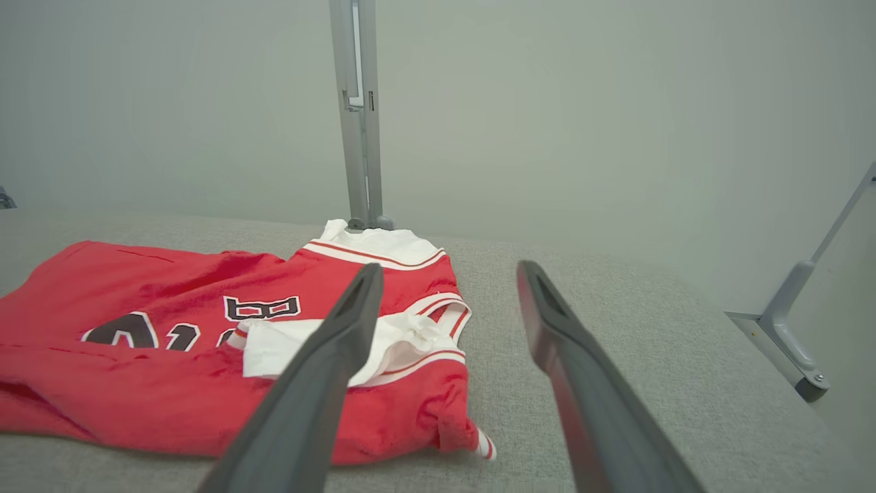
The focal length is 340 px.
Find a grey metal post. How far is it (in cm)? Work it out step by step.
Pixel: (356, 109)
Endpoints: (340, 116), (378, 113)
Apparent size = sqrt((378 - 340)**2 + (116 - 113)**2) = 38 px
True size ~ 7.6 cm
Depth = focal length * true size / apparent size = 340 * 7.6 / 38 = 68.0 cm
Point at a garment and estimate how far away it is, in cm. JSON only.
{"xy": [171, 328], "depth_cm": 26.0}
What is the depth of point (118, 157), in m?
0.760
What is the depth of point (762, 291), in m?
0.756
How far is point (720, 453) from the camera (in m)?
0.211
